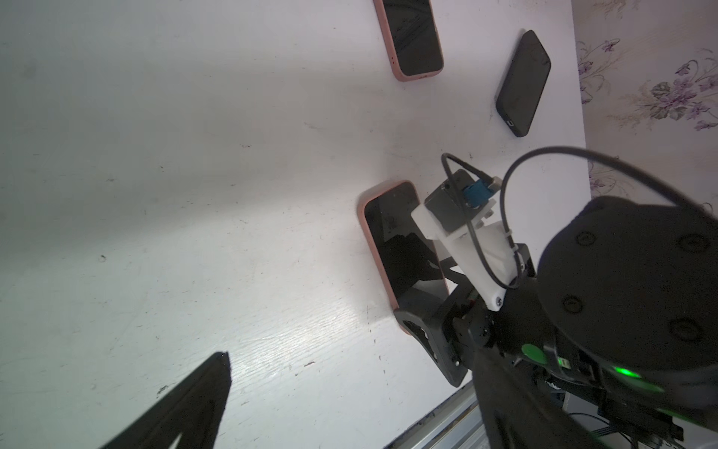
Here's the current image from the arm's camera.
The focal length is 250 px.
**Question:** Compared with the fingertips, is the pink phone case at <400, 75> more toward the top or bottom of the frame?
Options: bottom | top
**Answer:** top

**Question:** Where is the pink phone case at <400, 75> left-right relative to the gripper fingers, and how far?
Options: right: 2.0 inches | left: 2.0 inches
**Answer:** right: 2.0 inches

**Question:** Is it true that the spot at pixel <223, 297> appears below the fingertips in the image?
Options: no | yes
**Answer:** no

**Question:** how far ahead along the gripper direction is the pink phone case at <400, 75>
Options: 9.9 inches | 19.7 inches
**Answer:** 9.9 inches

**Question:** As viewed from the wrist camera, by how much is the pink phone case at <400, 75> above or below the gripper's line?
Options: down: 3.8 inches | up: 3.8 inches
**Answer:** up: 3.8 inches

